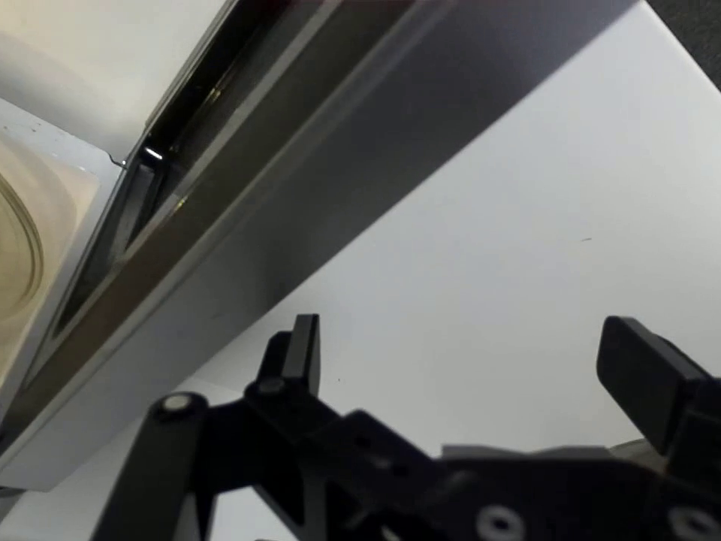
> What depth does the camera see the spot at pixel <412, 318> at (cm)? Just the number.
56.5
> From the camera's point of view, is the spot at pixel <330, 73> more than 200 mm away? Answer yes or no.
No
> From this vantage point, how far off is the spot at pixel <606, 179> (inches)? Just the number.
17.3
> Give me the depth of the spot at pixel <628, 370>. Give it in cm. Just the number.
14.7
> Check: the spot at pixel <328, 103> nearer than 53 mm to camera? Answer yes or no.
No
